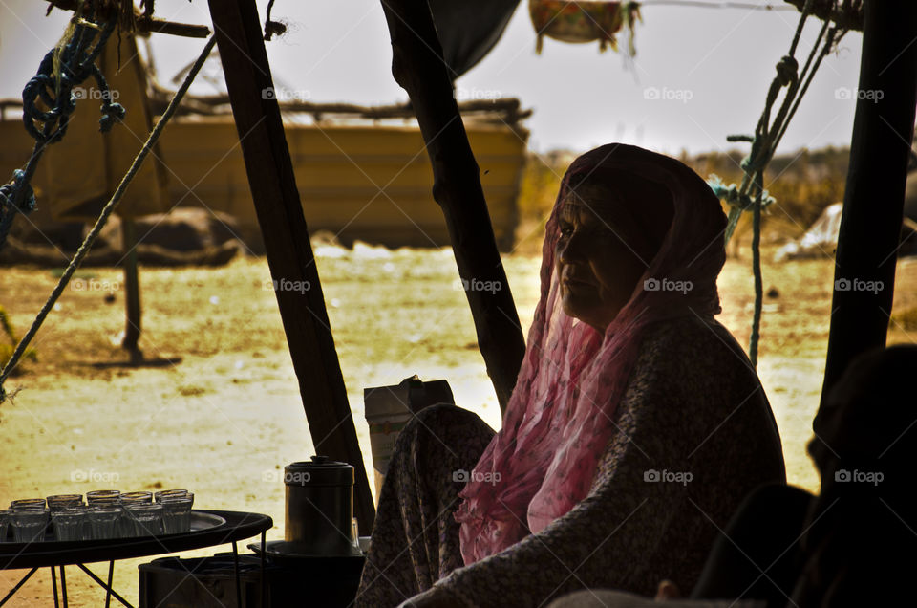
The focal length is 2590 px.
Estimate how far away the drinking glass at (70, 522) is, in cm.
471.3
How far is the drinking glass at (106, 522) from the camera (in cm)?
472.5
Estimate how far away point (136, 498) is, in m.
4.795
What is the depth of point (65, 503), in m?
4.818
